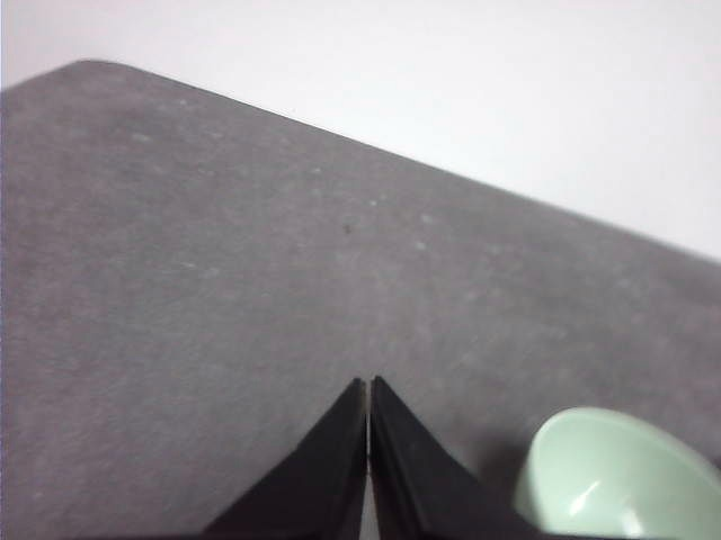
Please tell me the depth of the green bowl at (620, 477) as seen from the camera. Roughly 28.6 cm.
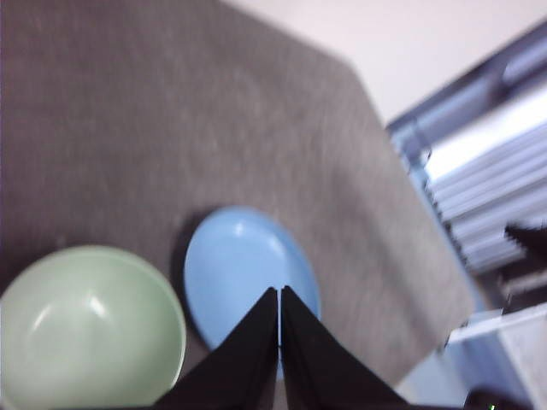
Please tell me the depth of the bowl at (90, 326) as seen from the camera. Roughly 32.9 cm.
